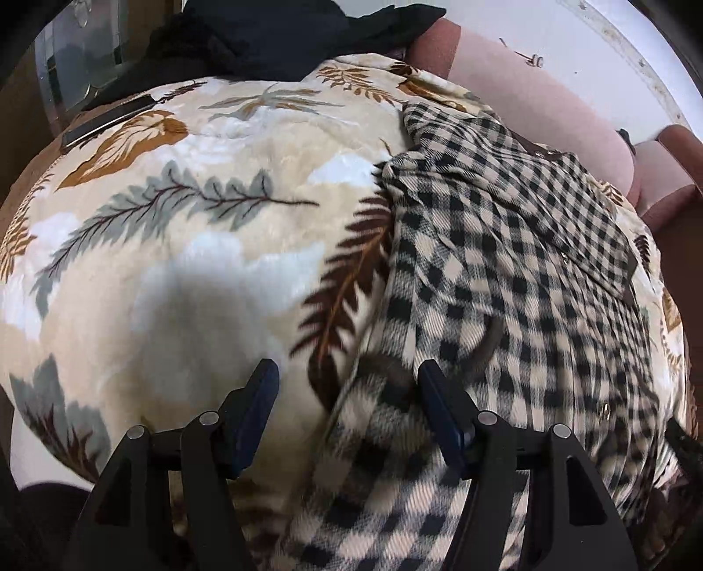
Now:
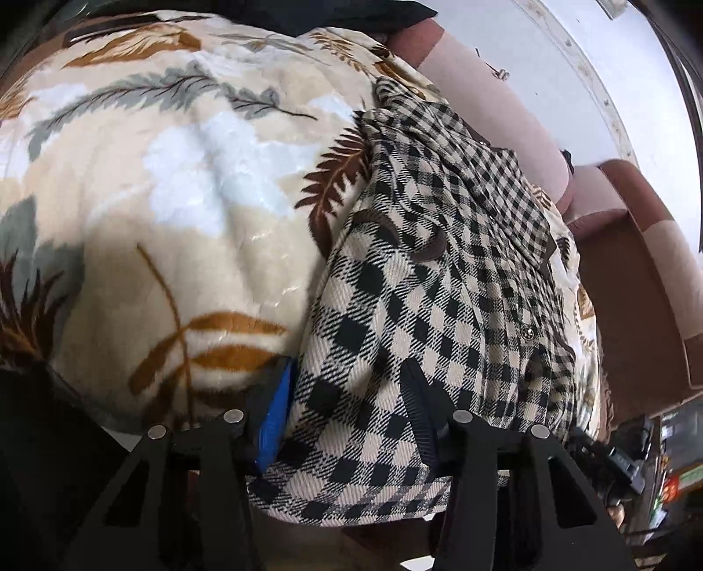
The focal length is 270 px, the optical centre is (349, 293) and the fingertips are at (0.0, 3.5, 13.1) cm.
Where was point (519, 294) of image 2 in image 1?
[597, 362]
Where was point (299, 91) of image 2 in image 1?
[294, 166]
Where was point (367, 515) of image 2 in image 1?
out of view
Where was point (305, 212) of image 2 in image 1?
[303, 359]
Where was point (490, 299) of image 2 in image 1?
[560, 391]
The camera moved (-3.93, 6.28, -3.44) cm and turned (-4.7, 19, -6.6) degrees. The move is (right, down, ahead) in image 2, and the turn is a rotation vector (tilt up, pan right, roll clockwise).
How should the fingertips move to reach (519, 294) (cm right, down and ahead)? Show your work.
Same point in image 1: (597, 362)
Lens distortion: too large to triangulate
Estimated depth ≈ 24.9 cm
Right of the camera ≈ 18.3 cm
Down from the camera ≈ 0.1 cm
Offset = (right, down, depth) - fingertips = (18.3, 0.1, 24.9) - (0.0, 3.5, 13.1) = (18.3, -3.4, 11.8) cm
If I closed now, would that point be between the fingertips? no
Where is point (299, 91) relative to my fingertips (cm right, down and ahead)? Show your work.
Same point in image 1: (294, 166)
Lens distortion: too large to triangulate
Estimated depth ≈ 18.9 cm
Right of the camera ≈ -4.5 cm
Down from the camera ≈ -18.1 cm
Offset = (right, down, depth) - fingertips = (-4.5, -18.1, 18.9) - (0.0, 3.5, 13.1) = (-4.5, -21.6, 5.8) cm
If I closed now, would that point be between the fingertips? no
